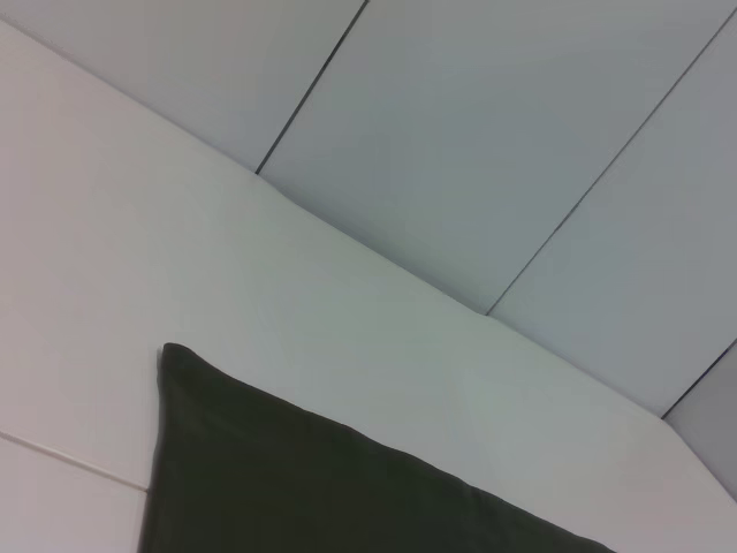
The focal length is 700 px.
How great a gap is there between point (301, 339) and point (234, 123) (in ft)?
1.27

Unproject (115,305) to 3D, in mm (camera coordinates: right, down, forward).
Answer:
(-151, 15, 435)

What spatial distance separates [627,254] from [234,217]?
55.9cm

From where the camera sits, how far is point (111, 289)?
0.45 meters

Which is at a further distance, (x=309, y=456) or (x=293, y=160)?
(x=293, y=160)

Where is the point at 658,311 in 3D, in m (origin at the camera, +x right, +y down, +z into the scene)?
(0.424, 0.044, 1.008)

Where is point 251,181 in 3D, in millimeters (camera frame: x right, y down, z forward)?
(-130, -119, 840)

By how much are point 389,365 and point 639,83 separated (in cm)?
51.9

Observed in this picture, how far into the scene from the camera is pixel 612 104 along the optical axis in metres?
0.88

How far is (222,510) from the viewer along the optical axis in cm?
33.7

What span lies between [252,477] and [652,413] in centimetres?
87.6

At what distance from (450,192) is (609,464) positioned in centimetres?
37.6

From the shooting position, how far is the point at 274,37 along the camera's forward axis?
808mm

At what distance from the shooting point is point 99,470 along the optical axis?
12.49 inches

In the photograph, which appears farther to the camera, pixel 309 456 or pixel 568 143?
pixel 568 143

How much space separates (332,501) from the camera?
39.7 centimetres

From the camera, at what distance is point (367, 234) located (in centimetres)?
91.8

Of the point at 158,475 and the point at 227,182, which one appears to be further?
the point at 227,182

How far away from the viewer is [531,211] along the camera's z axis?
0.93m

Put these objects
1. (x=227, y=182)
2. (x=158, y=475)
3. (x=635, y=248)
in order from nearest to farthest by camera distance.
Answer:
(x=158, y=475) < (x=227, y=182) < (x=635, y=248)

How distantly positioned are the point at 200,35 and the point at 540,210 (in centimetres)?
47.6

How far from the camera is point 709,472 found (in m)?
0.99

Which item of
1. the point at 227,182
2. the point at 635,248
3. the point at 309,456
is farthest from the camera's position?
the point at 635,248
